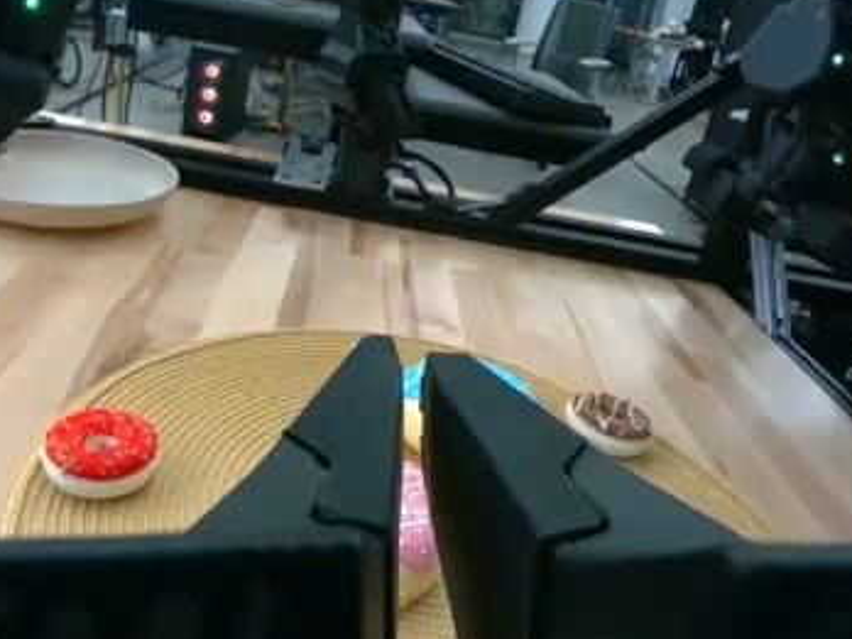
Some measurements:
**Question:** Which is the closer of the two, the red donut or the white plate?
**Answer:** the red donut

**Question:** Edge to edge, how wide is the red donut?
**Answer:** 4.5 centimeters

